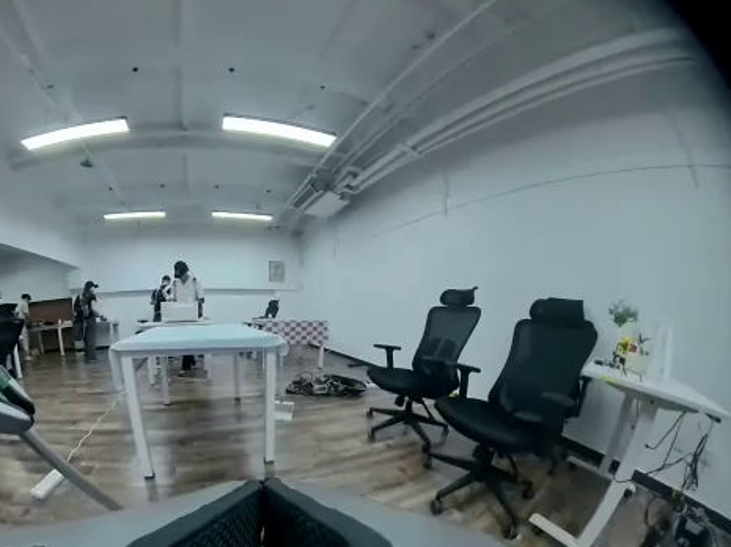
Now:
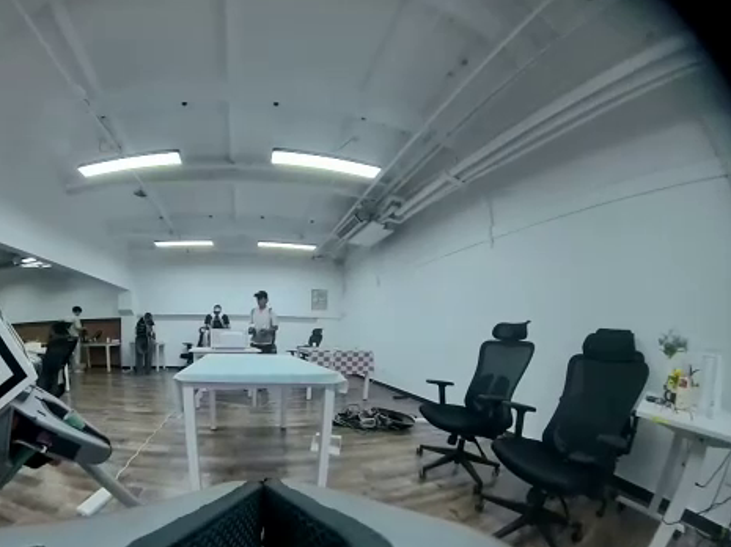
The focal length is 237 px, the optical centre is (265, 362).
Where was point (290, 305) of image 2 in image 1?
[246, 277]
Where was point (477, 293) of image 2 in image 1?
[428, 263]
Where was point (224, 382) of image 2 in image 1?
[163, 349]
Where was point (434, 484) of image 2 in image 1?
[383, 445]
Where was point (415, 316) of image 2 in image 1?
[369, 286]
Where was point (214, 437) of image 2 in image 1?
[167, 411]
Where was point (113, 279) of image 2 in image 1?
[62, 256]
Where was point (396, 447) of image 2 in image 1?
[347, 411]
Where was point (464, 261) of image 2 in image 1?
[417, 232]
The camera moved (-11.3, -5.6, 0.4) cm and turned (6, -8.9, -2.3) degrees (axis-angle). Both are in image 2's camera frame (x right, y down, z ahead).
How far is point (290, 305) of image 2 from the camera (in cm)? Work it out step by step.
In image 1: (246, 277)
Lens distortion: small
Corrected for the turn = (246, 277) rotated by (-6, 8.9, 2.3) degrees = (286, 304)
Parallax in x = 286 - 290 = -4 px, too small to triangulate
Depth by eye ≈ 588.8 cm
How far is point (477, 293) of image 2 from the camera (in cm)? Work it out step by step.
In image 1: (428, 263)
Lens distortion: too large to triangulate
Depth by eye ≈ 220.1 cm
